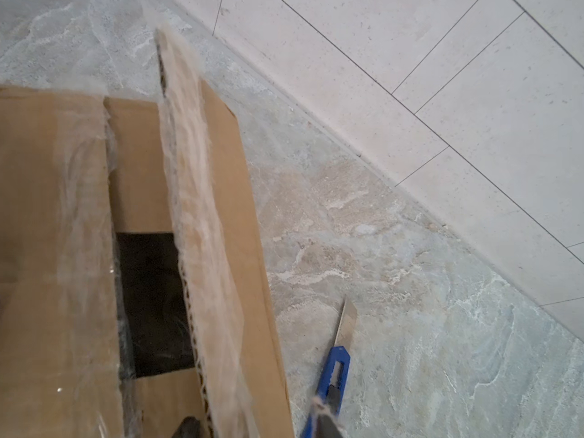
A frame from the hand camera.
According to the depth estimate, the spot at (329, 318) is 33 centimetres from the camera.
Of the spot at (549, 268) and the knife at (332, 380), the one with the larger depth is the spot at (549, 268).
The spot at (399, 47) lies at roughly 39 centimetres from the camera.
